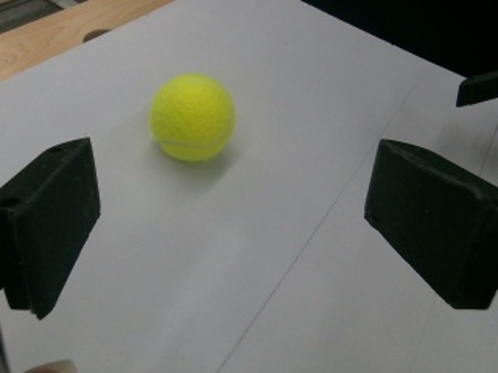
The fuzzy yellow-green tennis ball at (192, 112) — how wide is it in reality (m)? The width across the fuzzy yellow-green tennis ball at (192, 112) works out to 0.062 m.
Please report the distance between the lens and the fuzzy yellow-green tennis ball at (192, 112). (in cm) The camera sees the fuzzy yellow-green tennis ball at (192, 112) at a depth of 23.3 cm.
